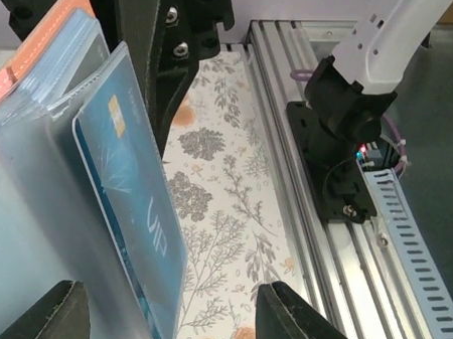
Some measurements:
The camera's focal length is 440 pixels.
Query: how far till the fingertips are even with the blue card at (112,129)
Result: 35 millimetres
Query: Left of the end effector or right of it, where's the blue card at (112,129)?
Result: left
